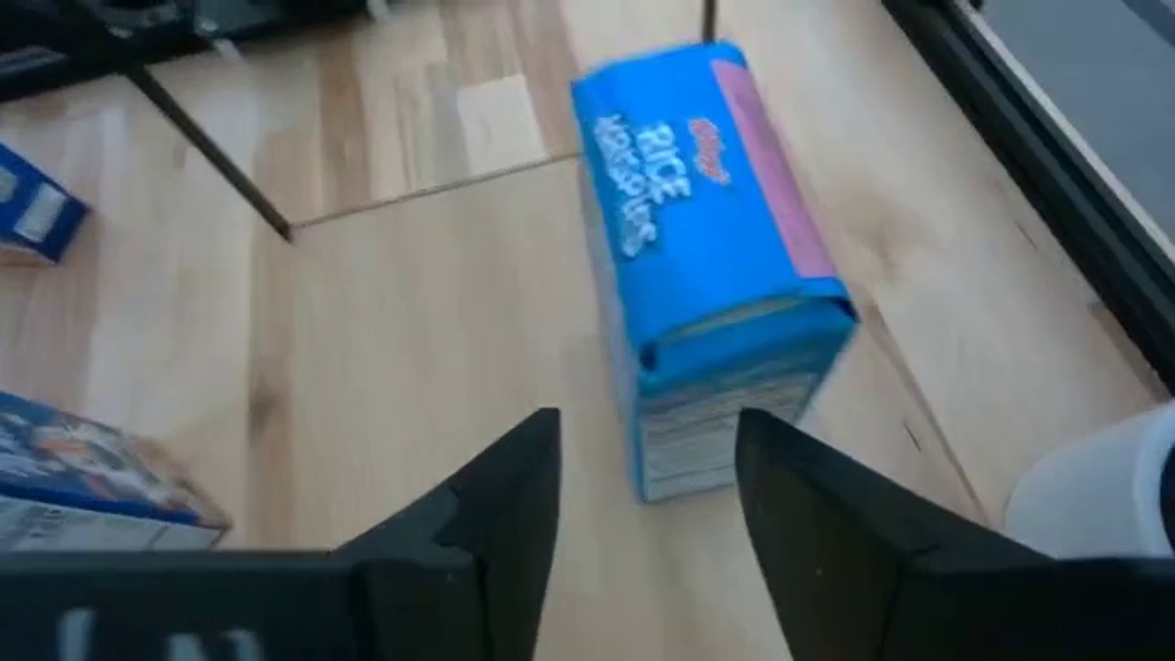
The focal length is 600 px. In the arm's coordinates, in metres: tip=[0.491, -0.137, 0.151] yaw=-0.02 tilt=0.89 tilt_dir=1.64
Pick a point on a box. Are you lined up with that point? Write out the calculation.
Box: pixel (707, 349)
Spot straight below the gripper: (658, 552)
Gap right in the image ≈ 0.011 m
Gap up in the image ≈ 0.011 m
Image right, in the arm's axes = (cos(yaw), sin(yaw)) = (cos(-0.02), sin(-0.02)) = (1.000, -0.020)
Image up, in the arm's axes = (-sin(yaw), cos(yaw)) = (0.020, 1.000)
Move = gap right × image right + gap up × image up = 0.011 × (1.000, -0.020) + 0.011 × (0.020, 1.000) = (0.011, 0.011) m
New position = tip + move = (0.491, -0.137) + (0.011, 0.011) = (0.502, -0.126) m
Distance to move = √(0.011² + 0.011²) = 0.016 m
Lined up (within 0.02 m)? 0.016 < 0.02, so yes
